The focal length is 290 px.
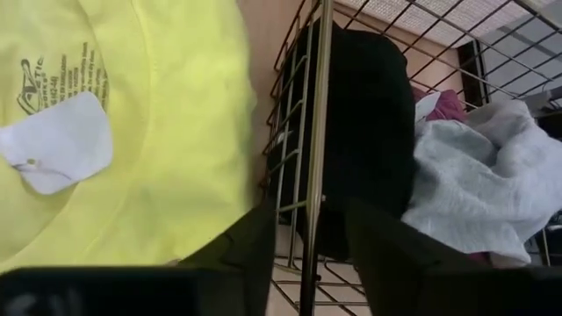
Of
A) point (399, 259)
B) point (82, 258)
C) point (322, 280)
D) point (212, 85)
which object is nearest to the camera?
point (399, 259)

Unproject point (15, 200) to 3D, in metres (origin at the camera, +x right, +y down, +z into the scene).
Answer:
(-0.111, 0.017, 0.116)

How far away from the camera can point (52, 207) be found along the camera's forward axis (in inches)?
4.80

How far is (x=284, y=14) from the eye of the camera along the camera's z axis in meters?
0.260

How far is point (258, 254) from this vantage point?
6.9 cm

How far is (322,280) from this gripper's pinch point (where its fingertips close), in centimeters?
13.5

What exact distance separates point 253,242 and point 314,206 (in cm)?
3.1

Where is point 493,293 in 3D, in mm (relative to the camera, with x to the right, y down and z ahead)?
(30, 19, 40)

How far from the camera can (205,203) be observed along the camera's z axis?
0.146 metres

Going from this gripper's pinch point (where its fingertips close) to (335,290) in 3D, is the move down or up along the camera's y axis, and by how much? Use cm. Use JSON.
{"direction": "down", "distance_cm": 8.5}

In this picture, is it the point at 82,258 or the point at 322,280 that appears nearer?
the point at 82,258

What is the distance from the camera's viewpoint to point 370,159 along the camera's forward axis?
16.5cm

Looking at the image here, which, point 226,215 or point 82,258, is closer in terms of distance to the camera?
point 82,258

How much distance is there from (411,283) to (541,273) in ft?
0.099

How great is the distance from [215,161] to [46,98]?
0.254 ft

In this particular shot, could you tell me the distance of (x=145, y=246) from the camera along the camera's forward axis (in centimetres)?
13.3

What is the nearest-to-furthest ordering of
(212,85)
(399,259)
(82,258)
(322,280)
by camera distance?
(399,259) < (82,258) < (212,85) < (322,280)

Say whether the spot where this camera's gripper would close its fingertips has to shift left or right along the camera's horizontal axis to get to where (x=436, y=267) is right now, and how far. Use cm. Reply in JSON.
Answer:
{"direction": "right", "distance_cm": 2.0}

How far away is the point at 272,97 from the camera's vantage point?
23.5 cm

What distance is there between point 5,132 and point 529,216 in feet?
0.841

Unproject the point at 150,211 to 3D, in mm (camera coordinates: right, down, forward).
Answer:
(-62, 25, 133)

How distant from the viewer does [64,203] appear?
124 millimetres

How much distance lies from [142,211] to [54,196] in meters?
0.037

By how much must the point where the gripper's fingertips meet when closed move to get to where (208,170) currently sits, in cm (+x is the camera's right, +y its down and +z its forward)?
(-4.9, -1.3, 3.7)

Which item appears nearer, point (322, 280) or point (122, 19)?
point (122, 19)

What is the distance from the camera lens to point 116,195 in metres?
0.128

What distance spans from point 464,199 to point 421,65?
22.1 cm
